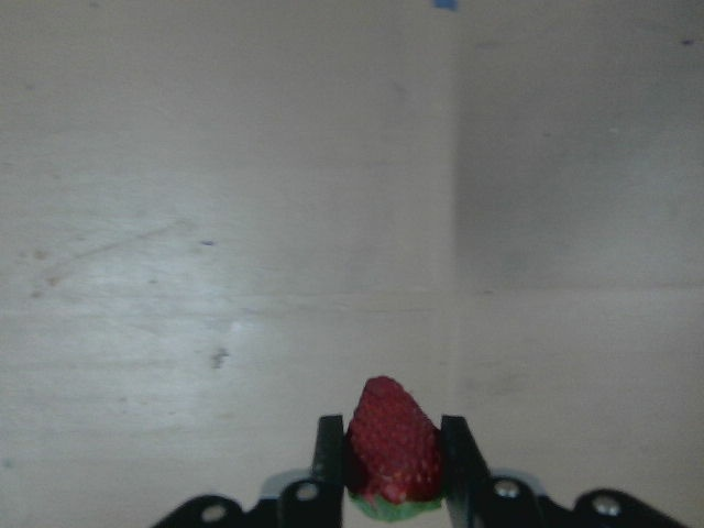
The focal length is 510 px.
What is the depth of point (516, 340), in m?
0.267
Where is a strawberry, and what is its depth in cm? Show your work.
Position in the image: (392, 440)
Endpoints: (345, 448), (439, 448)
Apparent span = 439 - 345 = 94 px
True span ~ 2.6 cm
Distance from the camera = focal length * true span / apparent span = 510 * 2.6 / 94 = 14.1 cm
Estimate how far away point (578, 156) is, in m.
0.241
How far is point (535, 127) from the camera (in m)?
0.237
